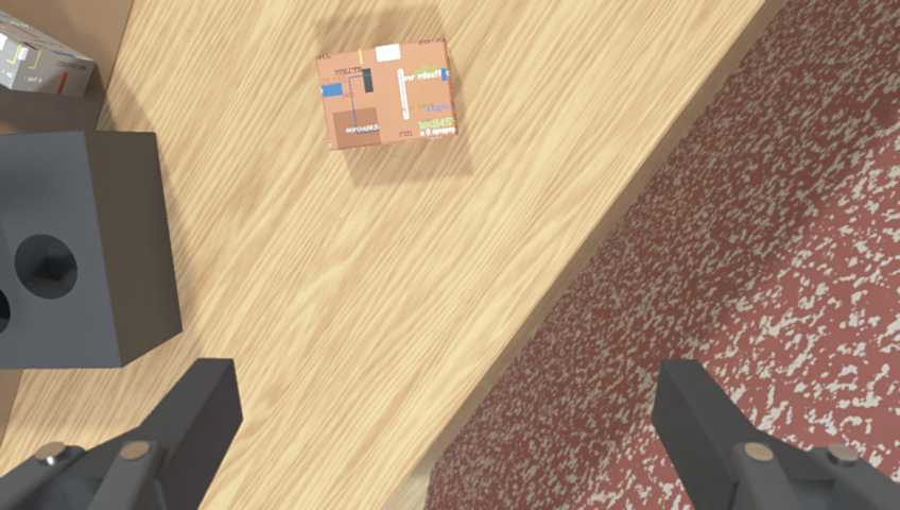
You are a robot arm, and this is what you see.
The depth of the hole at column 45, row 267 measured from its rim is 1.9 centimetres.
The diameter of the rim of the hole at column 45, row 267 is 2.9 centimetres.
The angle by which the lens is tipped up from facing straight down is 12°.
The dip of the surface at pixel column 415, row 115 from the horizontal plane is 0°.
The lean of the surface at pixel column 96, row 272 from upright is 90°.
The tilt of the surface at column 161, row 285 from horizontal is 90°.
